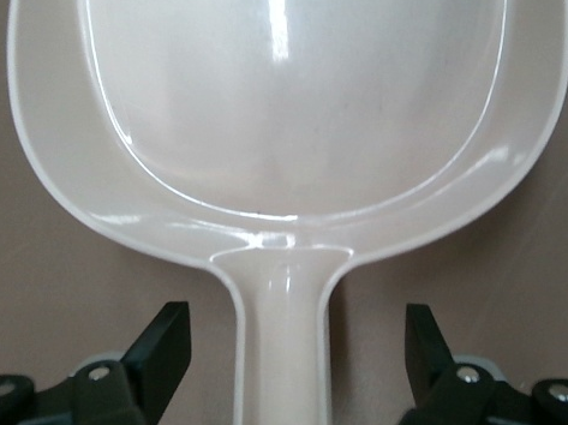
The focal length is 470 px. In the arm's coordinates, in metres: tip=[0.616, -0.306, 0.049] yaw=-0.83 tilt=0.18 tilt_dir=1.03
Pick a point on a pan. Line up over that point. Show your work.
Pan: pixel (287, 85)
Where the gripper would land: (298, 332)
Gap right in the picture ≈ -0.008 m
Gap up in the picture ≈ 0.102 m
Picture right, in the arm's axes = (cos(yaw), sin(yaw)) = (cos(-0.83), sin(-0.83)) = (0.675, -0.738)
Picture up, in the arm's axes = (-sin(yaw), cos(yaw)) = (0.738, 0.675)
Move = gap right · picture right + gap up · picture up = -0.008 · (0.675, -0.738) + 0.102 · (0.738, 0.675) = (0.070, 0.075) m
New position = tip + move = (0.616, -0.306) + (0.070, 0.075) = (0.686, -0.231) m
Distance to move = √(0.070² + 0.075²) = 0.103 m
Lined up before the move (within 0.02 m)? 0.103 ≥ 0.02, so no
